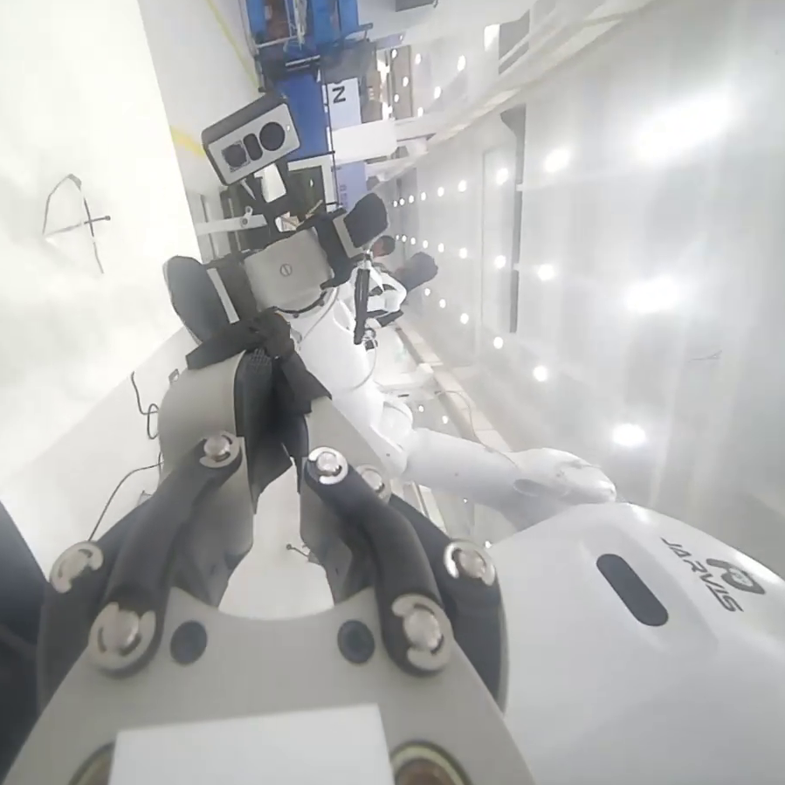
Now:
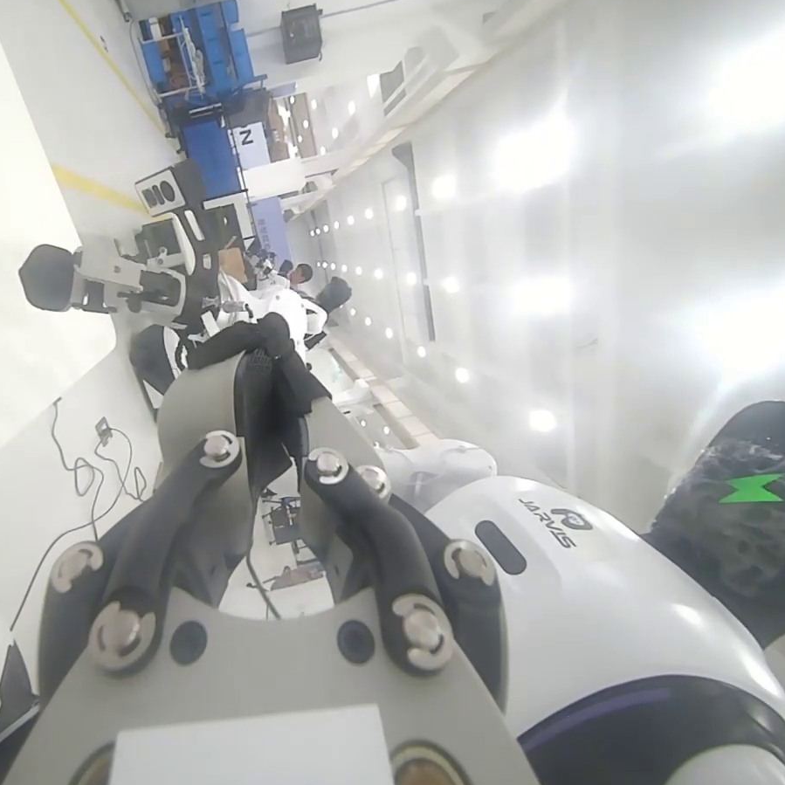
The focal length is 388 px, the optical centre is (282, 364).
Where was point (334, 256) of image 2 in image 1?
[416, 230]
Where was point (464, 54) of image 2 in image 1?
out of view
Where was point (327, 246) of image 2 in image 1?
[409, 219]
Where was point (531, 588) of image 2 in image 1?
[671, 646]
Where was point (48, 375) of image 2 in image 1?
[150, 327]
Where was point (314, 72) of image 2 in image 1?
[426, 21]
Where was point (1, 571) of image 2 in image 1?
[79, 496]
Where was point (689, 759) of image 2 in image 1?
out of view
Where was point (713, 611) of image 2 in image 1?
out of view
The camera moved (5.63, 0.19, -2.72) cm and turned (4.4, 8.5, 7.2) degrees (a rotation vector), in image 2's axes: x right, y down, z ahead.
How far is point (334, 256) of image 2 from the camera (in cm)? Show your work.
Same point in image 1: (416, 230)
Lens distortion: small
Corrected for the turn = (416, 230) rotated by (-4.4, -8.5, -7.2) degrees = (337, 255)
Disparity in x = 337 - 334 = 3 px, too small to triangulate
Depth by eye: about 764.0 cm
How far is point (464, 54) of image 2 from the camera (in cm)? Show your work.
Same point in image 1: out of view, so can't triangulate
Depth by eye: about 484.6 cm
